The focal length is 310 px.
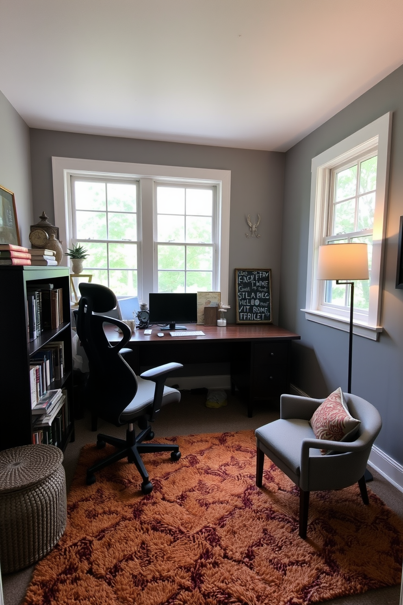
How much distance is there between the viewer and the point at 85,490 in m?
1.88

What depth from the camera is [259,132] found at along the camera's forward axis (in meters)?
2.90

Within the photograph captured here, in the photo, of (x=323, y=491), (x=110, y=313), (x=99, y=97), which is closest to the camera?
(x=323, y=491)

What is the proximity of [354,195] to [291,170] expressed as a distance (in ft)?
3.35

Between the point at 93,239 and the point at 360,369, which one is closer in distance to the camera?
the point at 360,369

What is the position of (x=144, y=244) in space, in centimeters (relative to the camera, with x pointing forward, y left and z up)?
(326, 60, 61)

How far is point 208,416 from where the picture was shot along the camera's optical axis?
9.47 ft

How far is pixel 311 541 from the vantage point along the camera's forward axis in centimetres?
154

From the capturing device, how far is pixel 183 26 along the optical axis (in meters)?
1.64

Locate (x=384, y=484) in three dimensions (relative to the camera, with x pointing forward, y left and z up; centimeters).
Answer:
(196, -116, -116)

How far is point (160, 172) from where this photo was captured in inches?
123

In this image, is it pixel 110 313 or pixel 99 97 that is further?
pixel 110 313

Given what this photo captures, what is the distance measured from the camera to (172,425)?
2.70 meters

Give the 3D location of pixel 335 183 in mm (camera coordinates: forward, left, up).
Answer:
(2693, -1165, 1038)

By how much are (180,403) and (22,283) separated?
83.8 inches

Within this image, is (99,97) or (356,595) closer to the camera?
(356,595)

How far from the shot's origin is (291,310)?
3268 mm

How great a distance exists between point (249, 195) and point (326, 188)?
0.86 metres

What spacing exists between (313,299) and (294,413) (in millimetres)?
1250

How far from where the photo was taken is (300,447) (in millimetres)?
1694

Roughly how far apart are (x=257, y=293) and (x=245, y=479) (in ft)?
6.41

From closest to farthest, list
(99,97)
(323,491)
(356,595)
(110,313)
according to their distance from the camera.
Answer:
(356,595)
(323,491)
(99,97)
(110,313)

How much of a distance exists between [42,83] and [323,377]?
3.14 m
